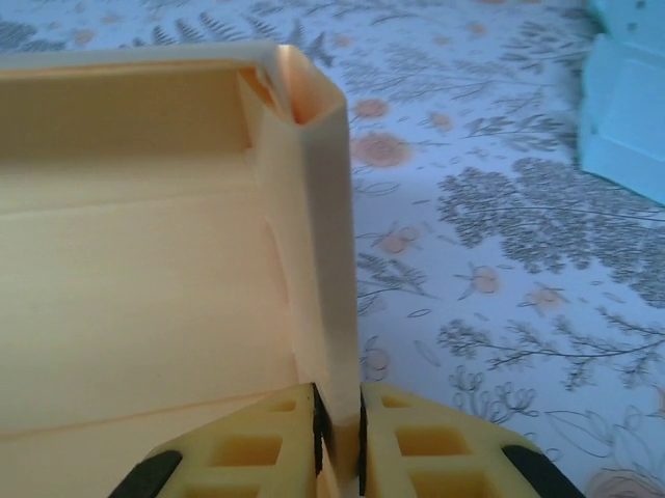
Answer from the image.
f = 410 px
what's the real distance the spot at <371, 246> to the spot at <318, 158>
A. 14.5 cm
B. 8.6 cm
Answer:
A
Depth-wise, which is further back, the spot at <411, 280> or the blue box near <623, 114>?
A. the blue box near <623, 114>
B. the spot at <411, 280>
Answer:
A
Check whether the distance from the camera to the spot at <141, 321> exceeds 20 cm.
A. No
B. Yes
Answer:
A
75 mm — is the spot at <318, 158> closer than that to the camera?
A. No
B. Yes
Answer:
B
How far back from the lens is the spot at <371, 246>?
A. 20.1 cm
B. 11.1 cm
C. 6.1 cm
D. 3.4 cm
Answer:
A
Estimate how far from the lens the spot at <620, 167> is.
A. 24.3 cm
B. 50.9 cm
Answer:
A
